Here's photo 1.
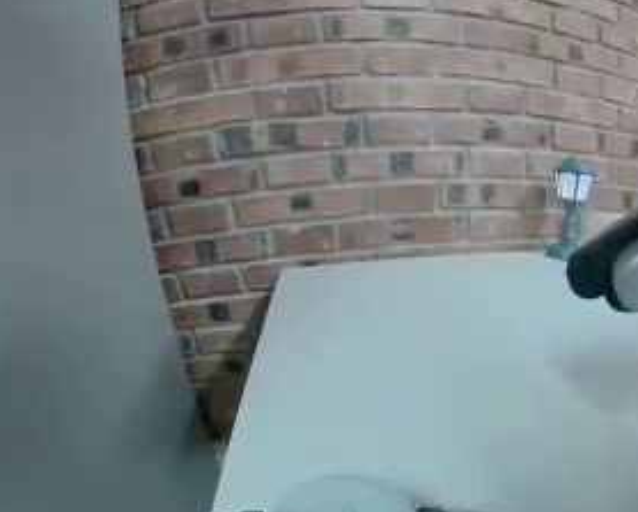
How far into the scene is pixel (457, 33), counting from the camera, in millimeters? 570
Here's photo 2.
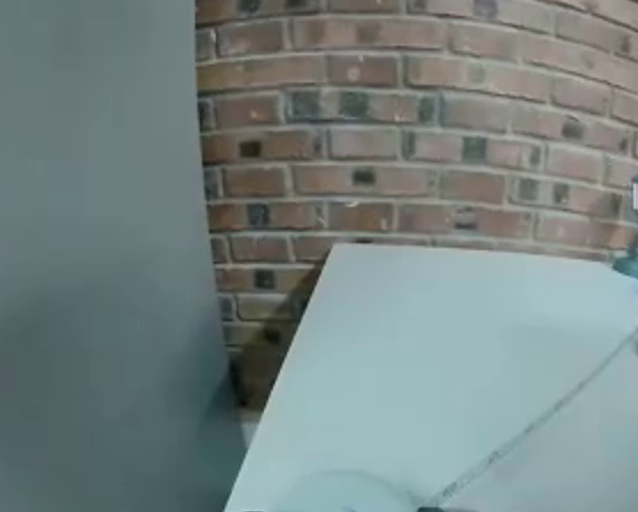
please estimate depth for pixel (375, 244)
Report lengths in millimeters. 609
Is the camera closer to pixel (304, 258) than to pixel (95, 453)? nope
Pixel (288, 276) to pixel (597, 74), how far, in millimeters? 661
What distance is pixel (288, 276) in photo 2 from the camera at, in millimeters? 644
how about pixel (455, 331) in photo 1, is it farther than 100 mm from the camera yep
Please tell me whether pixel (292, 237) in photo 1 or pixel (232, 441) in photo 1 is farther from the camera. pixel (292, 237) in photo 1
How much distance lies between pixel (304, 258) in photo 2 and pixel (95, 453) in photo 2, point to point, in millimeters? 454
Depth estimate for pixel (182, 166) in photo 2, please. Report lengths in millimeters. 474
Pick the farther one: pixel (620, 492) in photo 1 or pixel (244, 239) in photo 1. pixel (244, 239) in photo 1
